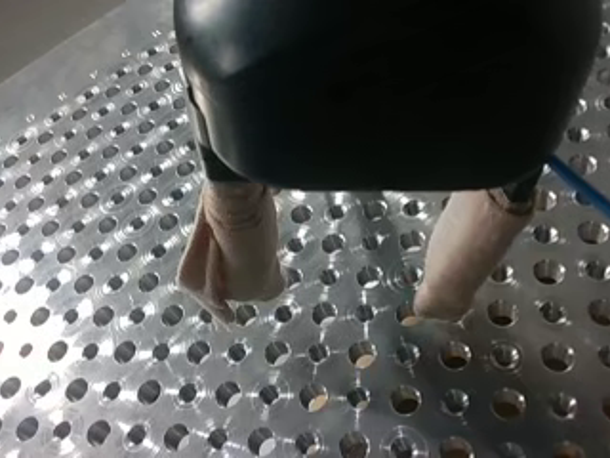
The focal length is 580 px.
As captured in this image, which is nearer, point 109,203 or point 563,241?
point 563,241

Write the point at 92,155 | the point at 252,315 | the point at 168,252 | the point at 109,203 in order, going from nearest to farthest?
the point at 252,315 → the point at 168,252 → the point at 109,203 → the point at 92,155

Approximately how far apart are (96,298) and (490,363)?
0.480 ft

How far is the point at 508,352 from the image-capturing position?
6.61 inches

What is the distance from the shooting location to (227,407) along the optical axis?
18.2cm

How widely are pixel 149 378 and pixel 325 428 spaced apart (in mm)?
65

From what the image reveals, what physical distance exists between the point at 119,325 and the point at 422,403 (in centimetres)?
11.4

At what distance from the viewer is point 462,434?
158mm

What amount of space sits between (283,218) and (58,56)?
7.85 inches

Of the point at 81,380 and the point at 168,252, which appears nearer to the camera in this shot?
the point at 81,380

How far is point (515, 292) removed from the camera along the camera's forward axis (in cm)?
17.7

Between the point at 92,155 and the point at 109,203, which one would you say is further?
the point at 92,155

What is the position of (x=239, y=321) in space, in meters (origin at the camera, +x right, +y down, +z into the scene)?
(-0.023, 0.032, 0.201)

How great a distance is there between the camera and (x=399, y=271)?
0.634 feet

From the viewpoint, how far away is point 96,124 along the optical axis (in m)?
0.290

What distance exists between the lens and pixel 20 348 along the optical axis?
0.220 meters

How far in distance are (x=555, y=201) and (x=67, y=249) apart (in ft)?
0.626

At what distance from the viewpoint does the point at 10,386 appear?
21.1cm

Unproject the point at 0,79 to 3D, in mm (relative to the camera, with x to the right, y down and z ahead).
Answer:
(-899, -442, 1765)

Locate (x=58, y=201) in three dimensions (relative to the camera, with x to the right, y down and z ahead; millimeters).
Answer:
(-110, -12, 265)

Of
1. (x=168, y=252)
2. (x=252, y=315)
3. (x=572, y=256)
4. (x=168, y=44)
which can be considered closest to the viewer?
(x=572, y=256)

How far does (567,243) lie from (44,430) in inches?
7.19

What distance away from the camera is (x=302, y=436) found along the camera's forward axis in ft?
0.560
